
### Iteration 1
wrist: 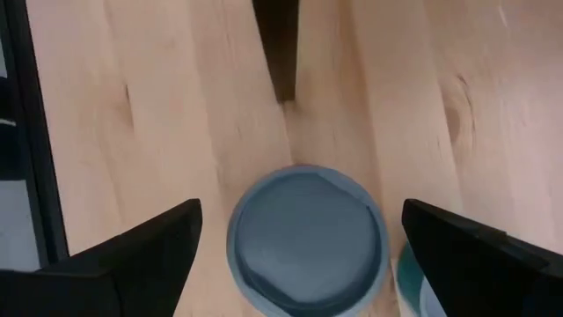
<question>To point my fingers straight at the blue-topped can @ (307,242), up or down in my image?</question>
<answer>Down</answer>

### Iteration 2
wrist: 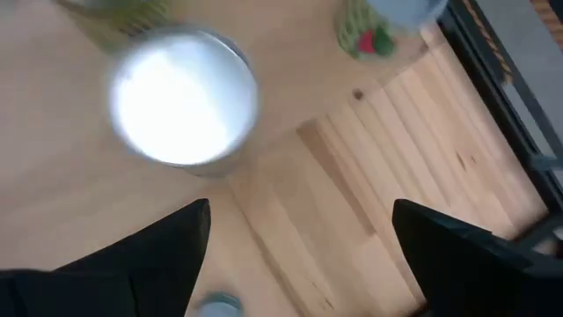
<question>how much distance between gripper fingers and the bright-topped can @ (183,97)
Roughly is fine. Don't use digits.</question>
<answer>Seventy-four millimetres</answer>

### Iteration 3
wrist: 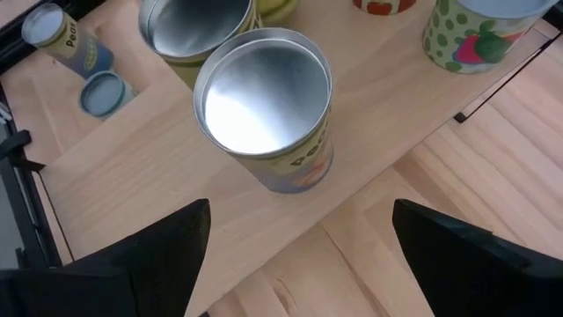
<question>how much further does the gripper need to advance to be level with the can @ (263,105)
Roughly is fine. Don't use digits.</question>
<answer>Thirty-nine millimetres</answer>
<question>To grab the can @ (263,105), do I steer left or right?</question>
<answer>Left</answer>

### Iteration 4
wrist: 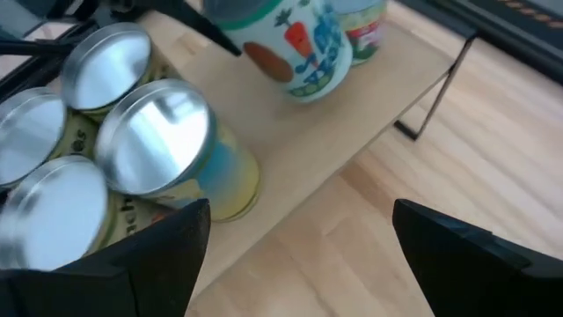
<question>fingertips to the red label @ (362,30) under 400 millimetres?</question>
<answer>Yes</answer>
